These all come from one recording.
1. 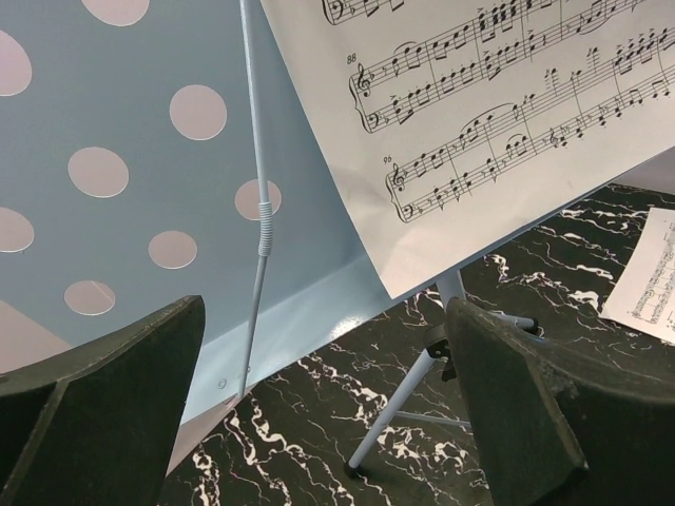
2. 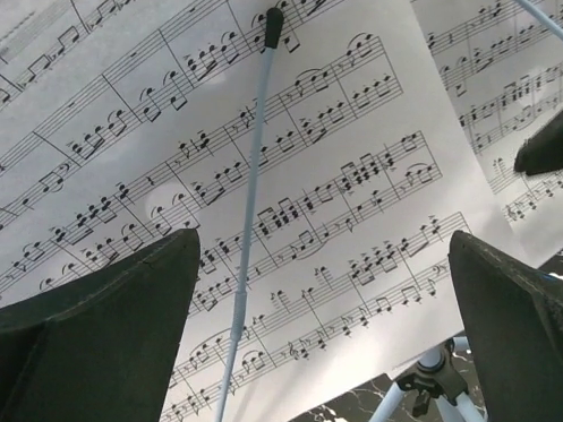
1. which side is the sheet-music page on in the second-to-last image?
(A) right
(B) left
A
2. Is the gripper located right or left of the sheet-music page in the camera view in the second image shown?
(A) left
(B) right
B
